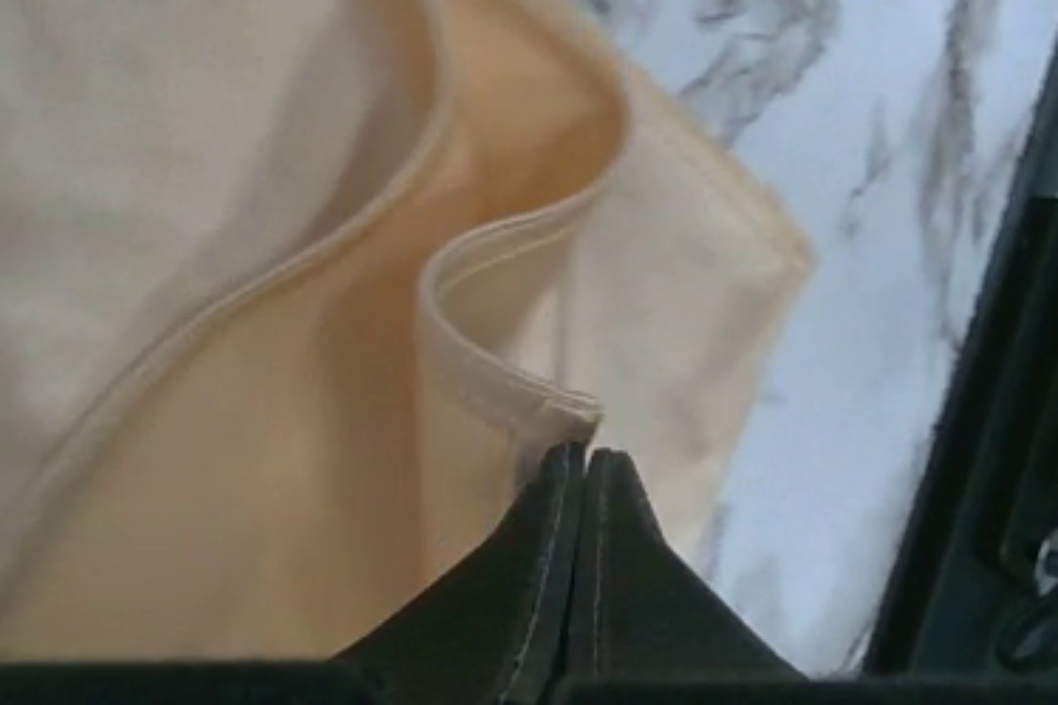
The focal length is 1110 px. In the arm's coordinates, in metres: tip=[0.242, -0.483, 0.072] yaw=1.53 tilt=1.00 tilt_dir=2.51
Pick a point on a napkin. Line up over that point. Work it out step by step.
Napkin: pixel (151, 208)
Going straight down, the gripper lands at: (449, 435)
Offset right in the picture ≈ -0.040 m
Offset up in the picture ≈ 0.036 m
Picture right, in the arm's axes = (cos(yaw), sin(yaw)) = (cos(1.53), sin(1.53)) = (0.041, 0.999)
Picture up, in the arm's axes = (-sin(yaw), cos(yaw)) = (-0.999, 0.041)
Move = offset right × picture right + offset up × picture up = -0.040 × (0.041, 0.999) + 0.036 × (-0.999, 0.041) = (-0.038, -0.038) m
Target = tip + move = (0.242, -0.483) + (-0.038, -0.038) = (0.204, -0.521) m
Length of the move = √((-0.038)² + (-0.038)²) = 0.054 m
Lined up already (within 0.02 m)? 0.054 ≥ 0.02, so no
